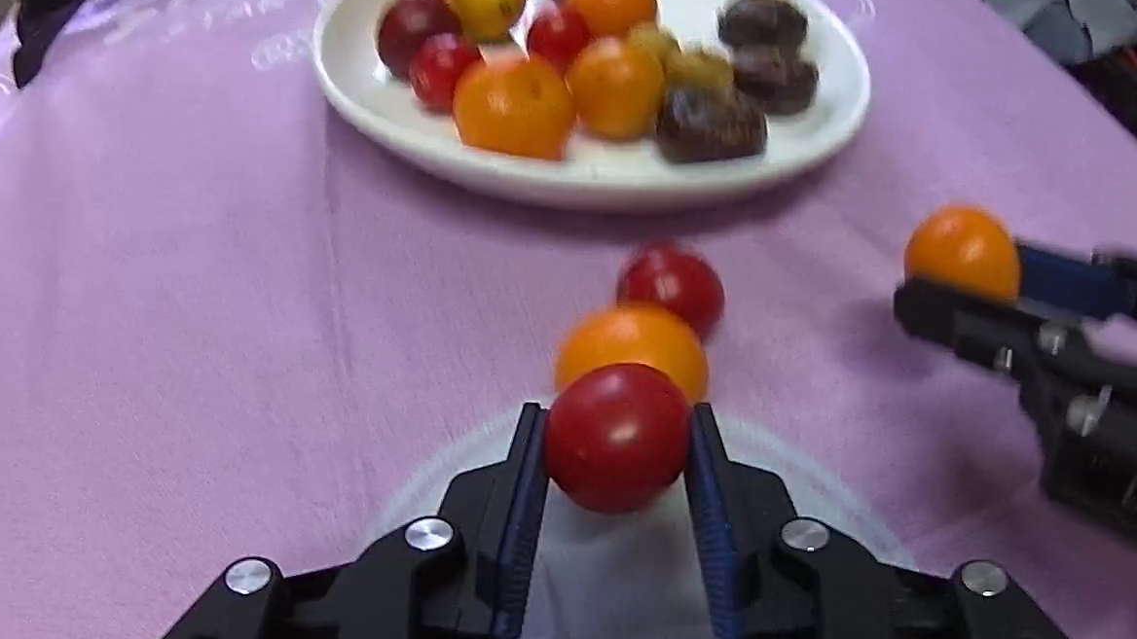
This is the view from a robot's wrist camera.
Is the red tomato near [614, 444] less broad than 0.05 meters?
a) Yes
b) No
a)
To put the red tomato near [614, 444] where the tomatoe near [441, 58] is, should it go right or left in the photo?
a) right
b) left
b)
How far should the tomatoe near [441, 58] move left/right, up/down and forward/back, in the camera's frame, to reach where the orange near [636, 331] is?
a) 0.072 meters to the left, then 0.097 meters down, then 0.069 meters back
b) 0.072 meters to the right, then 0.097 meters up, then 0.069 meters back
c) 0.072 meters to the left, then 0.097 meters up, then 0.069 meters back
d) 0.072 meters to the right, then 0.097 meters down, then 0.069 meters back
d)
